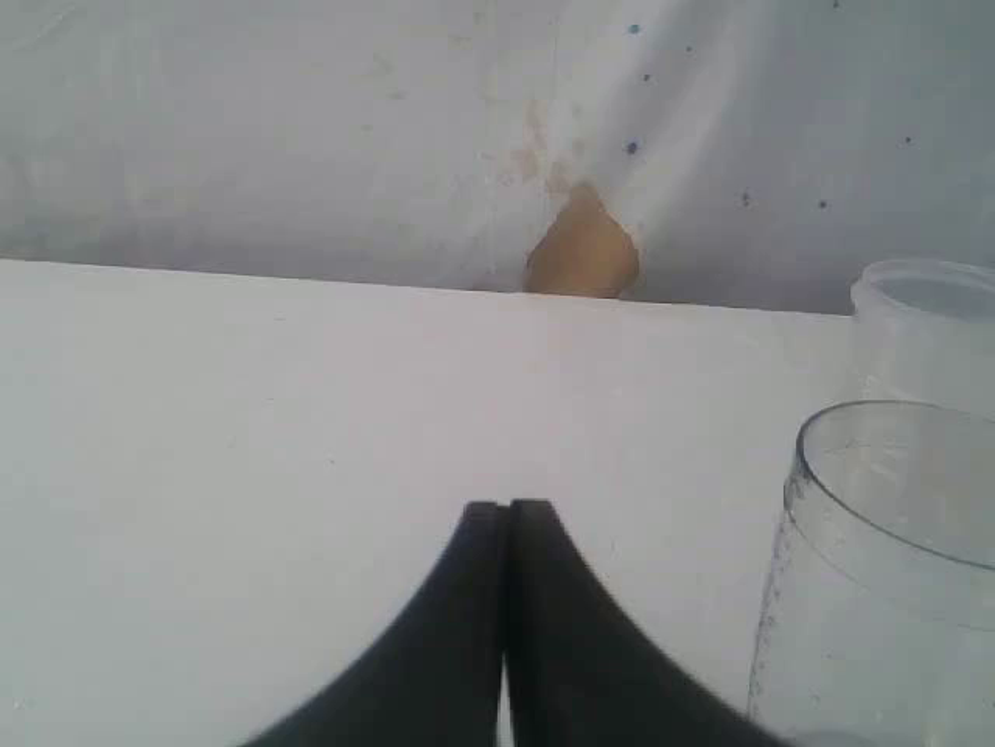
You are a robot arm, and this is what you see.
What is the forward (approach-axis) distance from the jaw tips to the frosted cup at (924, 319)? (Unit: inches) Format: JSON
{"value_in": 10.2}
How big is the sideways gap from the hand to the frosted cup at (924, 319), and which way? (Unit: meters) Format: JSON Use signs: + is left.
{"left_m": -0.210}
